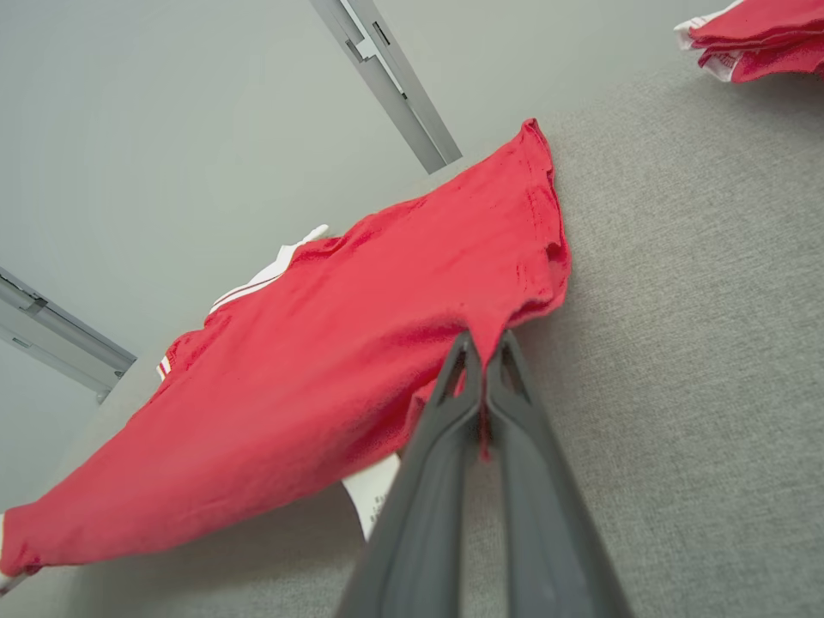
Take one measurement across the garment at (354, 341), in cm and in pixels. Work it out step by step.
Real size ≈ 33.7 cm
Edges: (56, 564), (554, 193)
Size in the image = √((554 − 56)² + (564 − 193)²) = 621 px
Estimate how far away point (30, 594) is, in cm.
32.3
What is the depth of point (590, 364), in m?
0.188
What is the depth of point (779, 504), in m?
0.127
